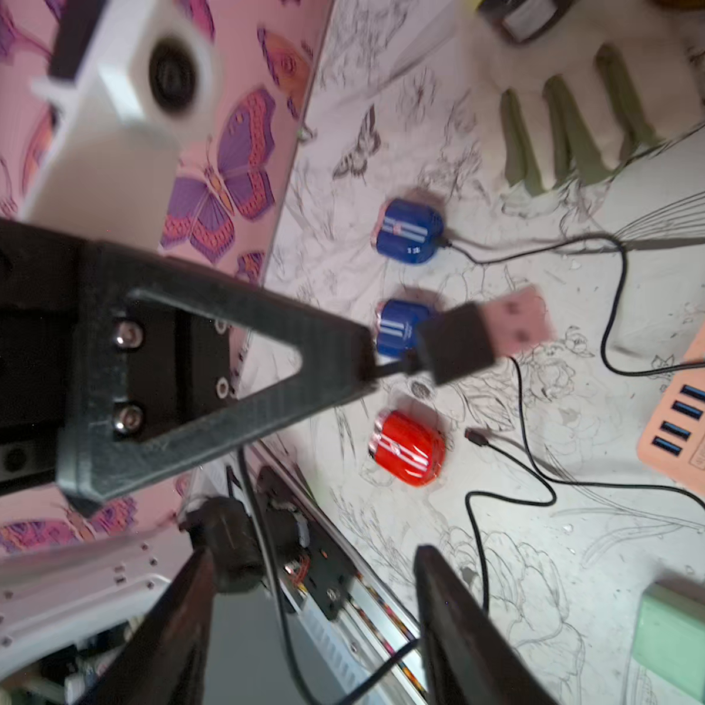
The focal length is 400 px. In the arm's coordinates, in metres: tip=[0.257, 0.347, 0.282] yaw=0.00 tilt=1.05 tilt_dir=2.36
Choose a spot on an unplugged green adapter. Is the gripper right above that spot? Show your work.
Unplugged green adapter: at (692, 647)
Going straight down, the gripper lands at: (621, 485)
Error right in the image ~ 0.023 m
Error up in the image ~ -0.077 m
Image right, in the arm's axes = (cos(yaw), sin(yaw)) = (cos(0.00), sin(0.00)) = (1.000, 0.000)
Image up, in the arm's axes = (-sin(yaw), cos(yaw)) = (0.000, 1.000)
Move = error right * image right + error up * image up = 0.023 * (1.000, 0.000) + (-0.077) * (0.000, 1.000) = (0.023, -0.077) m
Goal = tip + move = (0.257, 0.347) + (0.023, -0.077) = (0.280, 0.270) m
Length of the move = sqrt(0.023**2 + (-0.077)**2) = 0.080 m
Lined up (within 0.02 m)? 0.080 >= 0.02, so no
